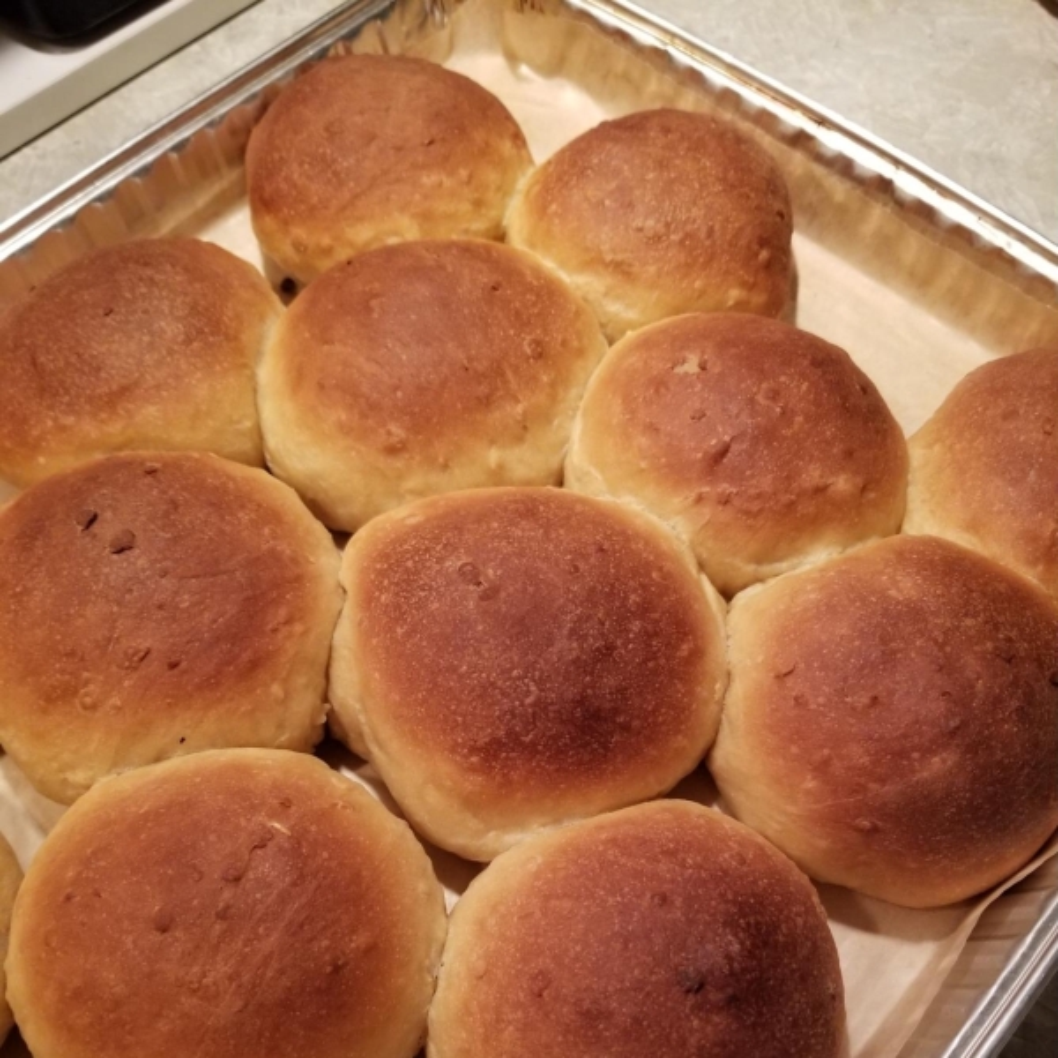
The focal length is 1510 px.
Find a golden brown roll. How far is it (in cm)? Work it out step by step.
Pixel: (524, 662)
Edge pixels: (330, 669), (722, 658)
Size in pixels = sqrt((722 - 330)^2 + (669 - 658)^2) = 392 px
Physical size ≈ 8.2 cm
Depth = focal length * physical size / size in pixels = 1510 * 8.2 / 392 = 31.6 cm
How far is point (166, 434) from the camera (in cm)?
35.2
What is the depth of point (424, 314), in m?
0.352
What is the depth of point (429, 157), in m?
0.388
